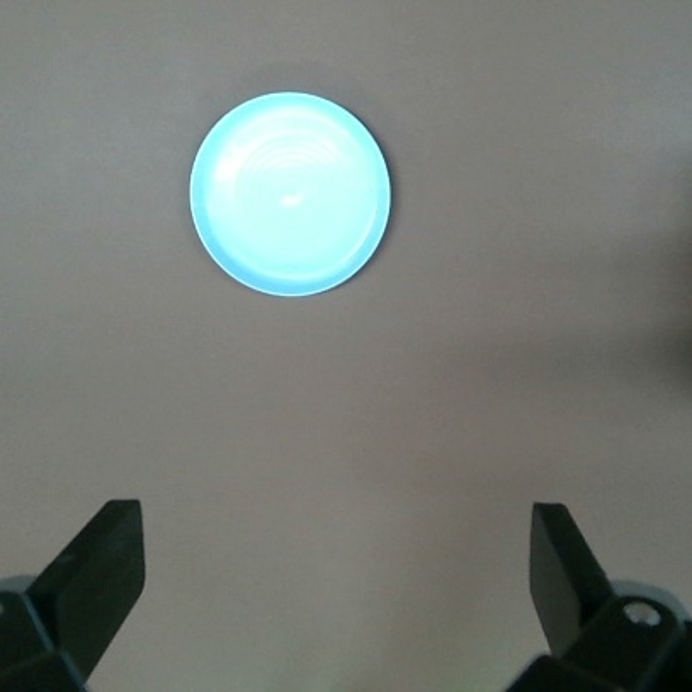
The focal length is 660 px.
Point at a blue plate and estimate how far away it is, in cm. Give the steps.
Pixel: (291, 189)
Opposite edges: (290, 92), (290, 294)
Apparent size = 294 - 92 = 202 px
Physical size ~ 18.4 cm
Depth = focal length * physical size / apparent size = 660 * 18.4 / 202 = 60.1 cm
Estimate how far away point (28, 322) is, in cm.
65.1
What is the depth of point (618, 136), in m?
0.596
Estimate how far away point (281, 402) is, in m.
0.650
